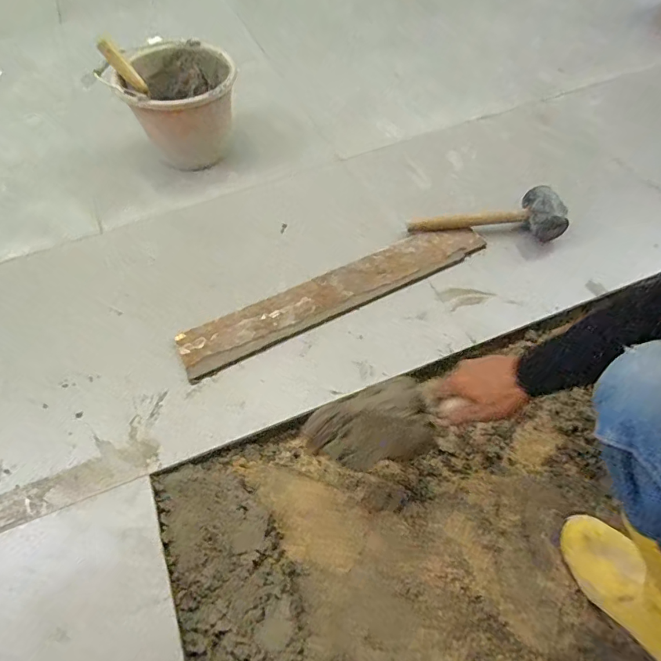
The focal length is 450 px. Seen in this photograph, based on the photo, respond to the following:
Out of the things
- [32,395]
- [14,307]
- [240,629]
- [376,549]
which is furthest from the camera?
[14,307]

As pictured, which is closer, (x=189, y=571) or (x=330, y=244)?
(x=189, y=571)

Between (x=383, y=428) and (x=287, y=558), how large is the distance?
9.92 inches

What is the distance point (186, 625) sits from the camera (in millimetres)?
587

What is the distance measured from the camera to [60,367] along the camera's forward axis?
80.1 cm

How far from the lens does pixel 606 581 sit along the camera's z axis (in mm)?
586

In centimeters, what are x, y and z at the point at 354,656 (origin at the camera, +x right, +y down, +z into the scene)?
(3.2, 43.1, 58.1)

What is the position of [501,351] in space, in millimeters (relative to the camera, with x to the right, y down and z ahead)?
(314, 39, 832)

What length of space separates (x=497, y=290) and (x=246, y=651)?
0.726 m

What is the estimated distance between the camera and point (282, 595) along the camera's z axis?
0.623 meters

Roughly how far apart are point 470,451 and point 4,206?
1.253m

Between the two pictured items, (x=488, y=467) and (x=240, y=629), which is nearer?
(x=240, y=629)

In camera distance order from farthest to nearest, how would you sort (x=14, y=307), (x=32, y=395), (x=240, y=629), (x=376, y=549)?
(x=14, y=307) > (x=32, y=395) > (x=376, y=549) > (x=240, y=629)

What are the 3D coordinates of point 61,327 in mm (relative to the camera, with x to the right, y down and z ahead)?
(-517, -5, 844)

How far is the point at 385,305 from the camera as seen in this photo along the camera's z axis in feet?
2.793

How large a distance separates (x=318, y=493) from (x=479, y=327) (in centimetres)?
41.6

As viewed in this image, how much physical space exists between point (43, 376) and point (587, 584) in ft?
3.011

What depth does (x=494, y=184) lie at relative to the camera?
109.0cm

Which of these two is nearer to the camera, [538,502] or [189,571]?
[189,571]

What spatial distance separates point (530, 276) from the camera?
2.911 feet

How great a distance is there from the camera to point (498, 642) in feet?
1.923

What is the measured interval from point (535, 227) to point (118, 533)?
3.055 ft

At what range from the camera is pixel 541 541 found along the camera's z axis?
25.97 inches
